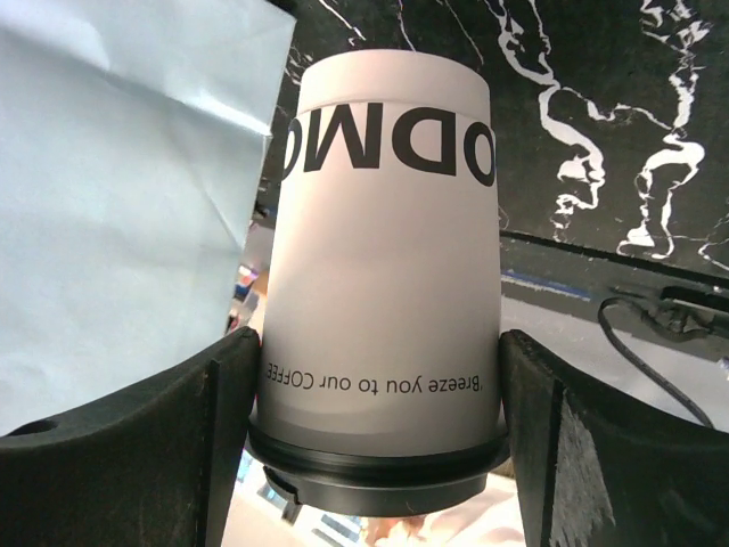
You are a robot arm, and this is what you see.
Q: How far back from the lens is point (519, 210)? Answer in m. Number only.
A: 0.29
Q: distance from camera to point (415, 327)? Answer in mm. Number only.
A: 123
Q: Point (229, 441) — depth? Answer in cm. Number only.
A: 12
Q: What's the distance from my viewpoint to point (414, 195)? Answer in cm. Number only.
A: 13
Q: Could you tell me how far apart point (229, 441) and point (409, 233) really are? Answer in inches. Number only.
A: 3
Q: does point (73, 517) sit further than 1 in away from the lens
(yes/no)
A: yes
